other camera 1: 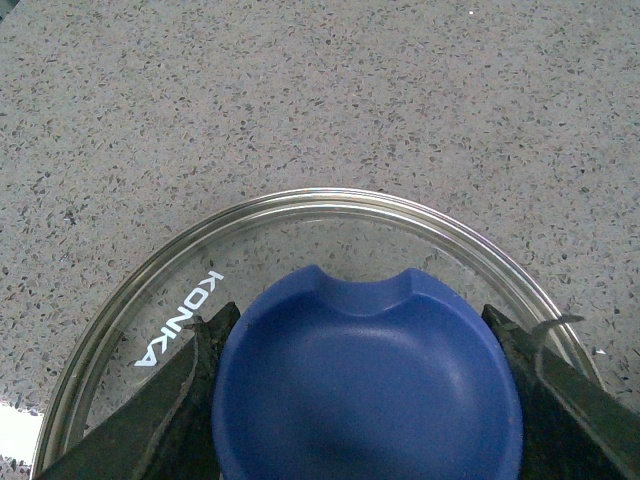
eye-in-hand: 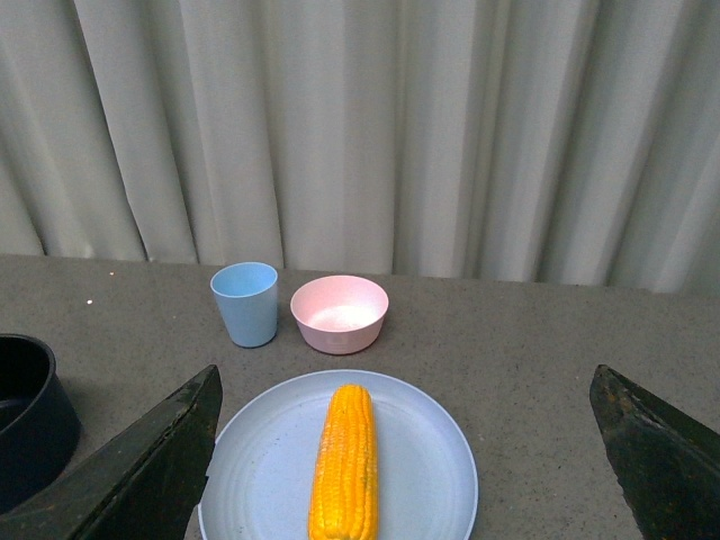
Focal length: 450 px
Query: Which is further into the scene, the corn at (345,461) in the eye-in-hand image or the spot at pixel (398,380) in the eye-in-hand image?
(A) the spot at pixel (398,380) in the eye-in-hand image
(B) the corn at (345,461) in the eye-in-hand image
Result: A
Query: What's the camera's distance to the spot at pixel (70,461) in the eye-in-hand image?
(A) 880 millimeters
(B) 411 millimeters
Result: B
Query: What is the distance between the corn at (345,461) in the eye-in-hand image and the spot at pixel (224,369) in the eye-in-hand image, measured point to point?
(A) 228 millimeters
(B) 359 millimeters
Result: A
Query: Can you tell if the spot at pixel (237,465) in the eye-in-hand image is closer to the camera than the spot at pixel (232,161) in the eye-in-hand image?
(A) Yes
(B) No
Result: A
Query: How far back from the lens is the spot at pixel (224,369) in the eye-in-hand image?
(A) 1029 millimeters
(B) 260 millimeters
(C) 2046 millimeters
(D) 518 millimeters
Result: D
